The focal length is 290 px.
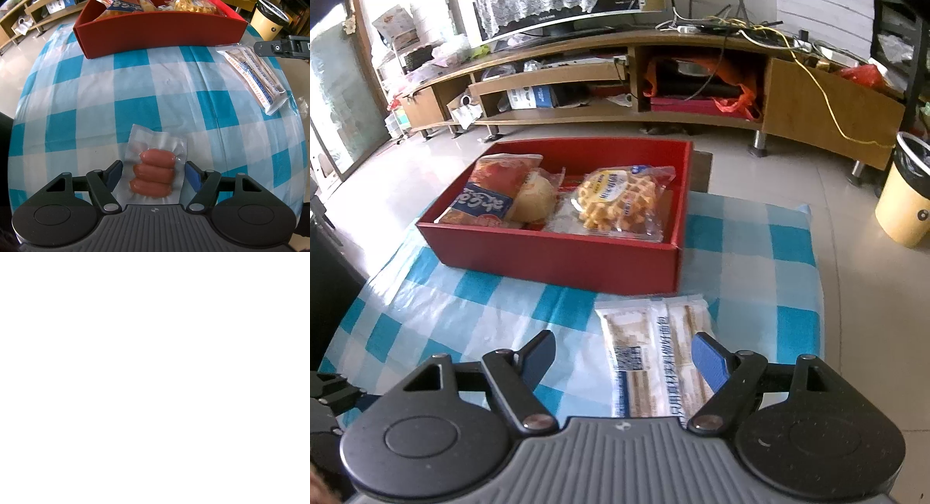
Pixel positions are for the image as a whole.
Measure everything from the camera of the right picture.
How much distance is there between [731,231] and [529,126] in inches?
45.84

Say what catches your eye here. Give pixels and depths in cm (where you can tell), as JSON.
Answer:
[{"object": "yellow bin", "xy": [903, 201]}, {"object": "long white biscuit pack", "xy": [655, 360], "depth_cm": 20.4}, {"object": "red box", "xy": [558, 259], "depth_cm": 24.3}, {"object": "long wooden TV cabinet", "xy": [621, 85]}, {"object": "red-and-blue snack bag", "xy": [493, 194], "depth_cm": 27.4}, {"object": "waffle pack", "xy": [621, 198], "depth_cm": 25.9}]

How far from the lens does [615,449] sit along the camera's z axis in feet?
0.159

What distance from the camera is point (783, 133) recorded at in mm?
669

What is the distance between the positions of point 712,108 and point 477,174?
28.77 inches

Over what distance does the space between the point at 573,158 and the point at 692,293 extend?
0.779 ft

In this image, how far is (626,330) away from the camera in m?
0.220

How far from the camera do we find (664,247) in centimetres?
20.3

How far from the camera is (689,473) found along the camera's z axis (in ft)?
0.135

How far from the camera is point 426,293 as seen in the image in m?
0.286

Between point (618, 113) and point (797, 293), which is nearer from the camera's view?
point (797, 293)

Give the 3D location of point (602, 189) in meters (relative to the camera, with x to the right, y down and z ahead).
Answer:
(-0.019, -0.078, 0.272)

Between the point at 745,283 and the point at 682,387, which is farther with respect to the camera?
the point at 745,283

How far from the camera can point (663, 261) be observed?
212 mm

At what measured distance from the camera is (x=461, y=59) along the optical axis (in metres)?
1.014

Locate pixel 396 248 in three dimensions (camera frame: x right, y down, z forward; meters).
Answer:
(-0.346, -0.033, 0.344)

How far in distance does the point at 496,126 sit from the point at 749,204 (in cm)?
120.2

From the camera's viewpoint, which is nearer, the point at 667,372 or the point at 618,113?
the point at 667,372
